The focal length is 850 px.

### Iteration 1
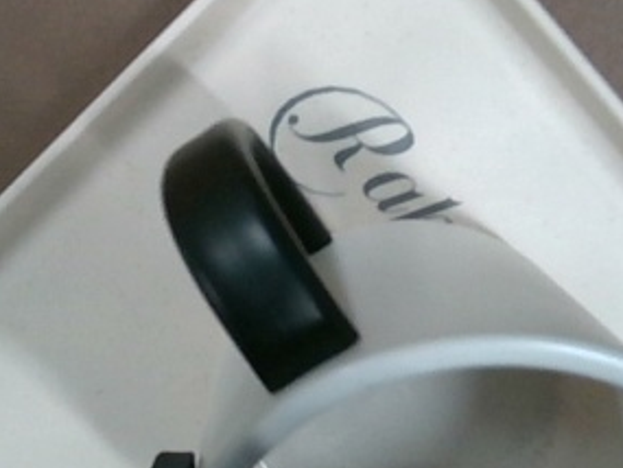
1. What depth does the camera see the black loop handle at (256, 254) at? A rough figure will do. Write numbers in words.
twelve centimetres
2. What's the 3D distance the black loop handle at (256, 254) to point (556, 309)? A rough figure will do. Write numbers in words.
five centimetres
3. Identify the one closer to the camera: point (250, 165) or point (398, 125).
point (250, 165)
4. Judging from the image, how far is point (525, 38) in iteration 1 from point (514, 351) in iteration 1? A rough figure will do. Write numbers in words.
nine centimetres

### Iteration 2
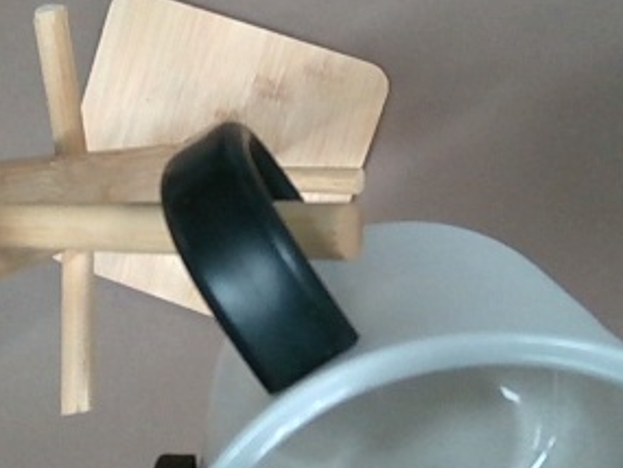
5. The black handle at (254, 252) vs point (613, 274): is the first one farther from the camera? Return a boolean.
false
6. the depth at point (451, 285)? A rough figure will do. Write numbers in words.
fifteen centimetres
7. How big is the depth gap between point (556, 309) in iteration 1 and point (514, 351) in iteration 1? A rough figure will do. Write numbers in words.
two centimetres
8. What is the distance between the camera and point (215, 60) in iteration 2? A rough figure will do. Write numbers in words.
forty-six centimetres
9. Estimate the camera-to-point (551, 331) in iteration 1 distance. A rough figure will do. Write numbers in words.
twelve centimetres
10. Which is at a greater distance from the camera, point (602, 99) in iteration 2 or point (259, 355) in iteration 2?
point (602, 99) in iteration 2
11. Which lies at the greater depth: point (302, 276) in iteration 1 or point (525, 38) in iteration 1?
point (525, 38) in iteration 1
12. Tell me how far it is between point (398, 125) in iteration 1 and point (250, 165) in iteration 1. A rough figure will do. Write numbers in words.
seven centimetres
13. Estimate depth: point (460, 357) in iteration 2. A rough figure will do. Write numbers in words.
twelve centimetres
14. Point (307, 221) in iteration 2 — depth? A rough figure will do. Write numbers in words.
fourteen centimetres
